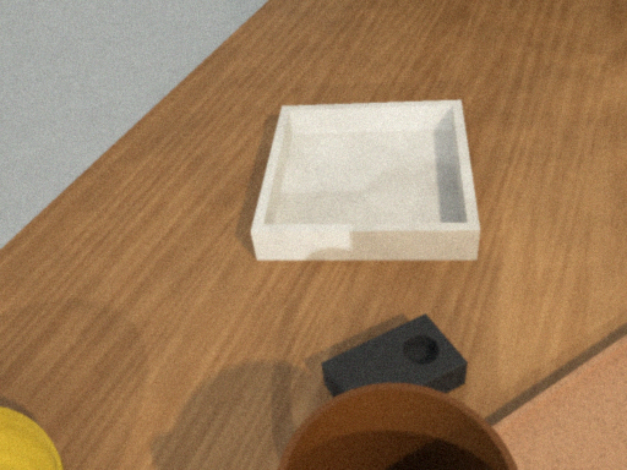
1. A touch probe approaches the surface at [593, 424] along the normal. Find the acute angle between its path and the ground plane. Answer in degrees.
about 90°
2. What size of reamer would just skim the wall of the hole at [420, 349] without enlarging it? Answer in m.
about 0.02 m
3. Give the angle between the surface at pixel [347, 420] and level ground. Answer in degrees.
about 90°
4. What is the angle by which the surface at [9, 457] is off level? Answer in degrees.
about 43°
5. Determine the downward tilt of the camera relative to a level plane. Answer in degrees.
about 42°
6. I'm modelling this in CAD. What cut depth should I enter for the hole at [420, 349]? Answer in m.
about 0.01 m
